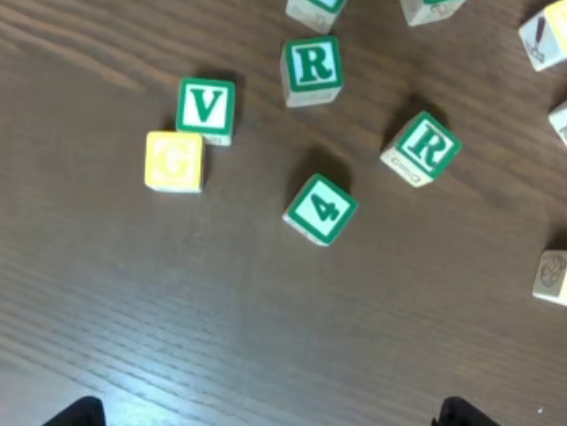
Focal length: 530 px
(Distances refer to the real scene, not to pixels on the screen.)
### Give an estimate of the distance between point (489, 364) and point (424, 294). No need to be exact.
6 cm

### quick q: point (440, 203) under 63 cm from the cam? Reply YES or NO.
YES

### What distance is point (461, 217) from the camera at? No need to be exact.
33 cm

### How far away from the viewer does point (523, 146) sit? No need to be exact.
34 cm

